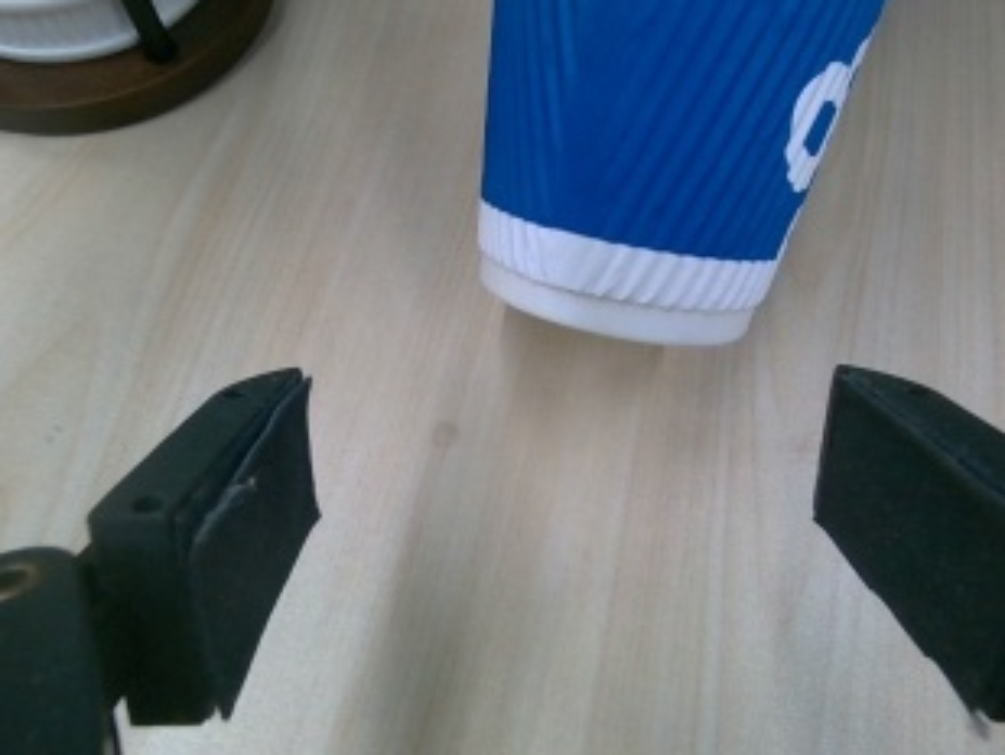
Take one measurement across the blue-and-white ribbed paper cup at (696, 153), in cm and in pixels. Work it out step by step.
True span ~ 5.6 cm
Opposite edges: (485, 138), (819, 162)
Span in the image = sqrt((819 - 485)**2 + (162 - 138)**2) = 335 px
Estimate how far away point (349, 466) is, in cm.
15.2
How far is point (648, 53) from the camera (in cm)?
10.3
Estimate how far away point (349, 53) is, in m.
0.198
